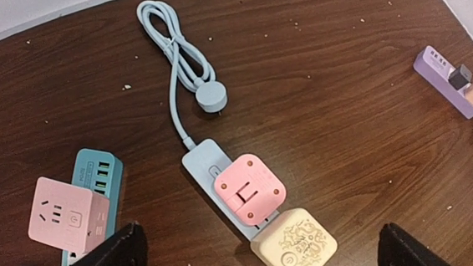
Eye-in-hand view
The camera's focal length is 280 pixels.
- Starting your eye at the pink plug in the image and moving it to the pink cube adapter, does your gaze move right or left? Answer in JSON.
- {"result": "left"}
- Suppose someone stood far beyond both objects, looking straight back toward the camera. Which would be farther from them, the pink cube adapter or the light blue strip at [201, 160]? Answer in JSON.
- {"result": "the pink cube adapter"}
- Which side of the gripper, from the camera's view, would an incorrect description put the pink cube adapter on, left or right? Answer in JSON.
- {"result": "right"}
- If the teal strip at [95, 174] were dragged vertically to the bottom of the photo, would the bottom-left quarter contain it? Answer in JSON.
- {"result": "yes"}
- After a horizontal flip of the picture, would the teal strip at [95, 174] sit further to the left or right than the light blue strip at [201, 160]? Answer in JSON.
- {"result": "right"}
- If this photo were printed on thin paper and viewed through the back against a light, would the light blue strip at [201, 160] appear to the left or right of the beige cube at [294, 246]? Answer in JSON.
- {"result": "right"}
